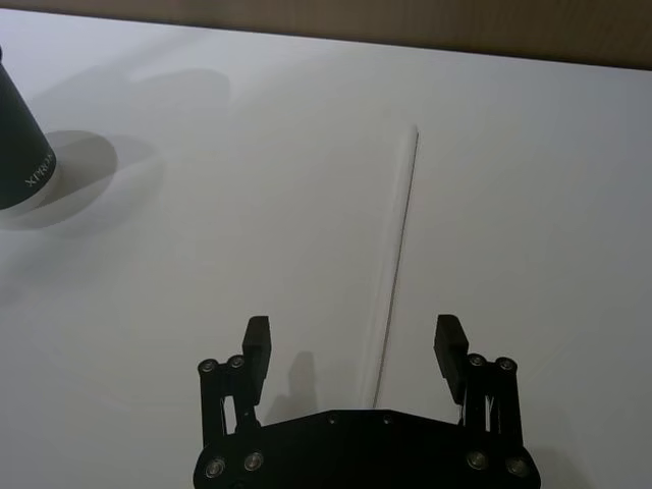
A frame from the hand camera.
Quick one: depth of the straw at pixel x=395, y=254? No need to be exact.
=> about 11 inches
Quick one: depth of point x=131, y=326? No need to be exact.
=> about 9 inches
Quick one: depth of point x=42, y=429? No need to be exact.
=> about 8 inches
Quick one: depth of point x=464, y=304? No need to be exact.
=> about 10 inches
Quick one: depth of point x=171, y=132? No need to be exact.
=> about 12 inches
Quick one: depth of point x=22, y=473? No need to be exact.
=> about 8 inches
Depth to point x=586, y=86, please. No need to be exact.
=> about 15 inches
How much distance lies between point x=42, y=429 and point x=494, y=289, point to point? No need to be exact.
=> about 11 inches
